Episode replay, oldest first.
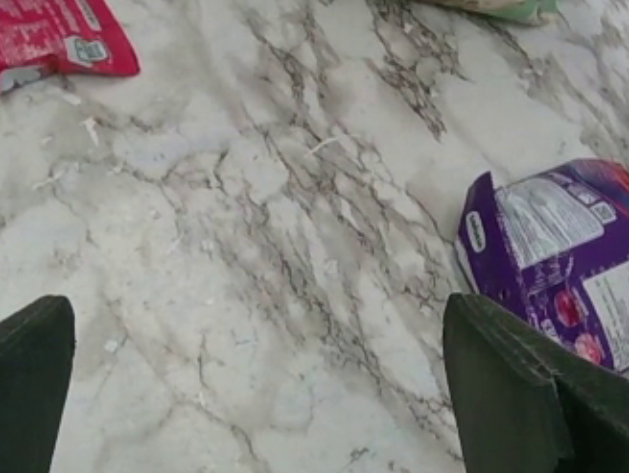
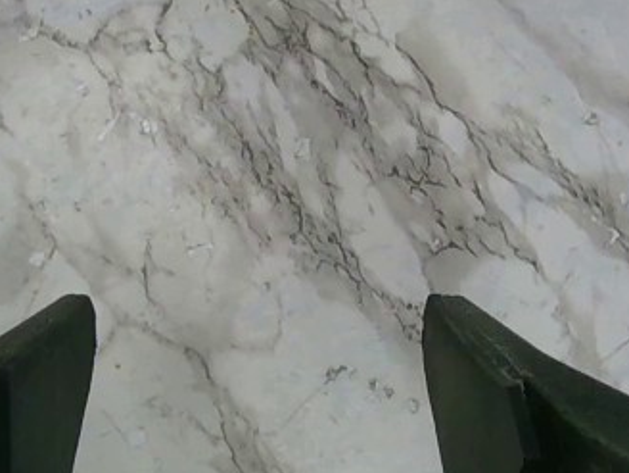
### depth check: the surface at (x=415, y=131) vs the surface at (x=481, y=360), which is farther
The surface at (x=415, y=131)

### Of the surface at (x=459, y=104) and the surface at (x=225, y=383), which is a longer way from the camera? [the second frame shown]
The surface at (x=459, y=104)

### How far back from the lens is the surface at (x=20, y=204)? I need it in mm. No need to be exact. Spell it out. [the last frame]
Three hundred ten millimetres

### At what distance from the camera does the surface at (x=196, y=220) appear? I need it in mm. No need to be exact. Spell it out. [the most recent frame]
Three hundred twenty-two millimetres

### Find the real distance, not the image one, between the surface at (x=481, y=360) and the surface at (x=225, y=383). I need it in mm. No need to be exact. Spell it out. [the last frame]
Two hundred sixteen millimetres

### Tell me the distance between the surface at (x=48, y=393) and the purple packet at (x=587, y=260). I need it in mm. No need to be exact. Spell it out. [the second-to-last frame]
Three hundred twenty-five millimetres

